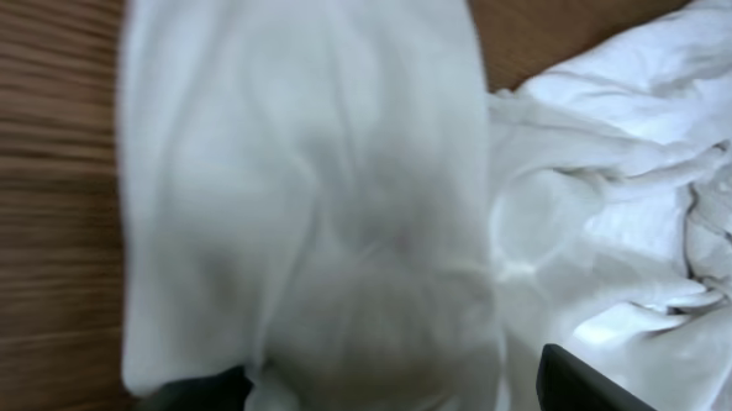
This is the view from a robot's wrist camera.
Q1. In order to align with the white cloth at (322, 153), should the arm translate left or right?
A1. Left

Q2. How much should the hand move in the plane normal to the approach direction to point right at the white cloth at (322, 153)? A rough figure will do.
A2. Left: 2 centimeters and up: 4 centimeters

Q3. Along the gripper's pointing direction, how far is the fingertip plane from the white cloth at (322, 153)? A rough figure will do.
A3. 3 centimeters

